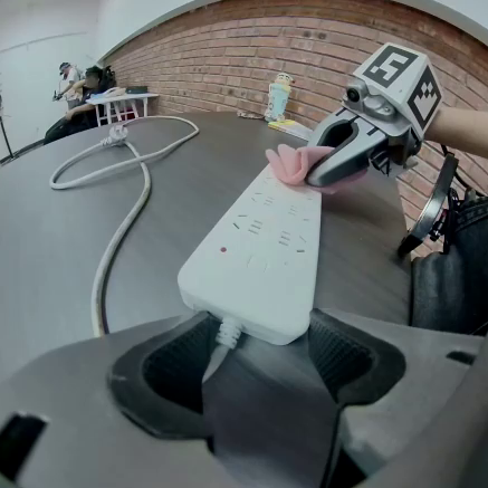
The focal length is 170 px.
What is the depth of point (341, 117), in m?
0.185
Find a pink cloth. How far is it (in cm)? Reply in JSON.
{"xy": [293, 165], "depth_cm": 19.2}
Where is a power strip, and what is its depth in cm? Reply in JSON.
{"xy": [252, 270], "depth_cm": 10.9}
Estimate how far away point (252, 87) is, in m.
0.777
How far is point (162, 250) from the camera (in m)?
0.135
